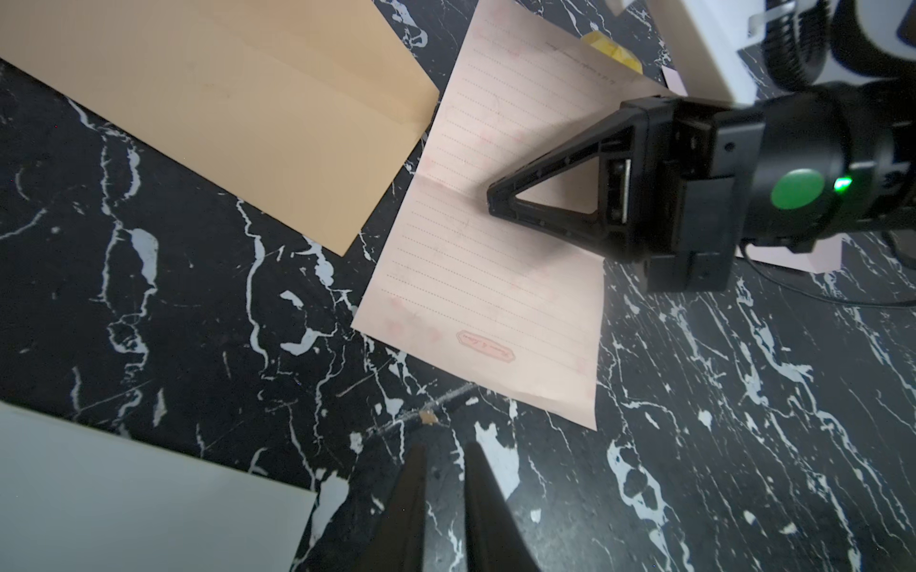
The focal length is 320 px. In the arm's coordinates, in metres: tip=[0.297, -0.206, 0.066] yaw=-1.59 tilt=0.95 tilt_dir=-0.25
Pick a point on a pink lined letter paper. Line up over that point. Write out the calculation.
Pink lined letter paper: at (475, 286)
Where the gripper would land: (410, 453)
Error right in the image ≈ 0.032 m
Error up in the image ≈ 0.080 m
Image right, in the arm's axes = (cos(yaw), sin(yaw)) = (cos(-1.59), sin(-1.59)) = (-0.019, -1.000)
Image up, in the arm's axes = (-sin(yaw), cos(yaw)) = (1.000, -0.019)
Move = error right × image right + error up × image up = 0.032 × (-0.019, -1.000) + 0.080 × (1.000, -0.019) = (0.079, -0.034) m
Target = tip + move = (0.297, -0.206) + (0.079, -0.034) = (0.376, -0.240) m
Distance to move = √(0.079² + (-0.034)²) = 0.086 m
Lined up before the move (within 0.02 m)? 0.086 ≥ 0.02, so no
